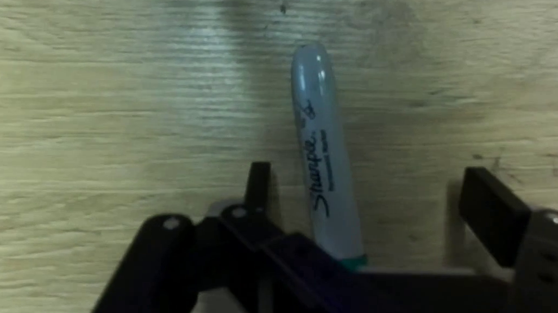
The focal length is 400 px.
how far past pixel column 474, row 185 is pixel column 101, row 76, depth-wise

2.4 centimetres

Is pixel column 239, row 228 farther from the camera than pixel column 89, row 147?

no

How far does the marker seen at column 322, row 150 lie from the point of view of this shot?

15.8 centimetres

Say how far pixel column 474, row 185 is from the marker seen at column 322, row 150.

5.9 centimetres

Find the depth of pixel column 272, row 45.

17.6 centimetres

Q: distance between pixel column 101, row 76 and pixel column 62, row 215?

6.3 centimetres

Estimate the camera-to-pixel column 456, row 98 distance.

17.6 centimetres

